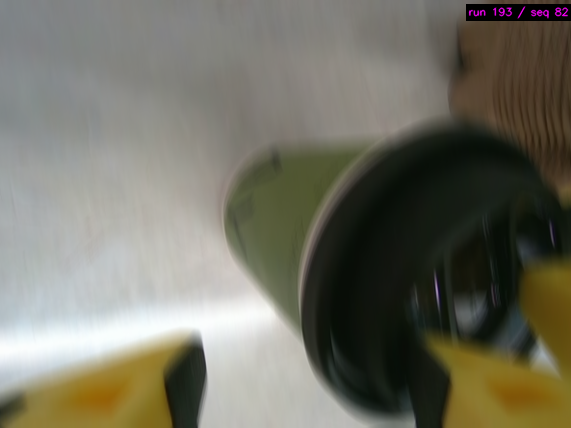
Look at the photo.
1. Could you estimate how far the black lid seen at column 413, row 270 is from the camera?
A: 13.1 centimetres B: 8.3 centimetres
B
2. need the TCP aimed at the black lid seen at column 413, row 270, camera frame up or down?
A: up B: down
A
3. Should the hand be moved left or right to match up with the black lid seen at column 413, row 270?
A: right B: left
A
